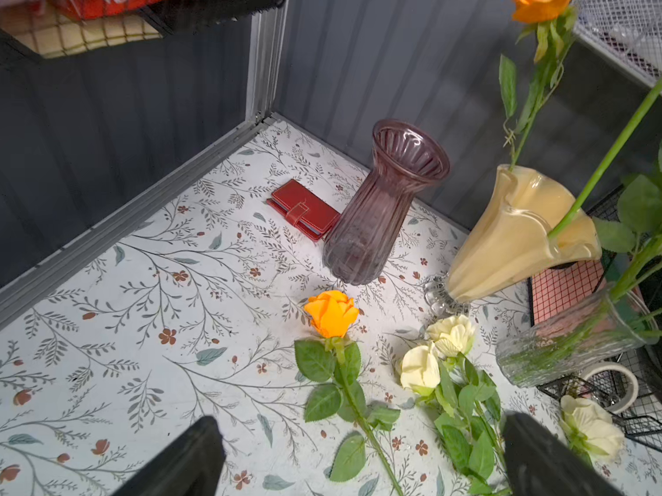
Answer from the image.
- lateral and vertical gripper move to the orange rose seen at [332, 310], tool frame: left 1.3 inches and down 5.1 inches
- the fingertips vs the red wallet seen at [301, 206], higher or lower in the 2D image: lower
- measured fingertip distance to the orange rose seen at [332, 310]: 10.9 inches
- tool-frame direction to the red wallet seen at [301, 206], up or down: down
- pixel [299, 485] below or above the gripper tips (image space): below
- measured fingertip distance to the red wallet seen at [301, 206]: 16.5 inches
